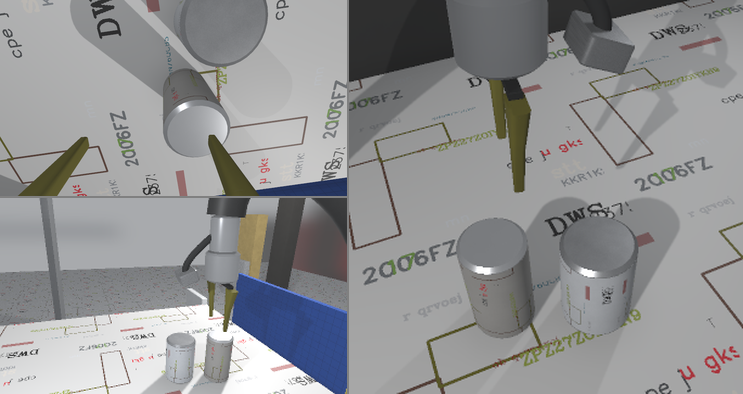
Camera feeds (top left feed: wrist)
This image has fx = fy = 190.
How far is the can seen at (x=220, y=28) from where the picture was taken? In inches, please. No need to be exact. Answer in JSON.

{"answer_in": 6}

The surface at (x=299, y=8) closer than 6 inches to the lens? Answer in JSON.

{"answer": false}

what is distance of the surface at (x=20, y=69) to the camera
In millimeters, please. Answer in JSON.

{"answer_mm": 267}

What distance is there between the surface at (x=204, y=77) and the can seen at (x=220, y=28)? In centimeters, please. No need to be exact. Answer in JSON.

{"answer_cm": 13}

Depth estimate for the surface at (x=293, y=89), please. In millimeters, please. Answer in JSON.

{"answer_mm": 301}

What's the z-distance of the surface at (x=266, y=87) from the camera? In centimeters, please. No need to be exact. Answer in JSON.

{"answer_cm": 30}

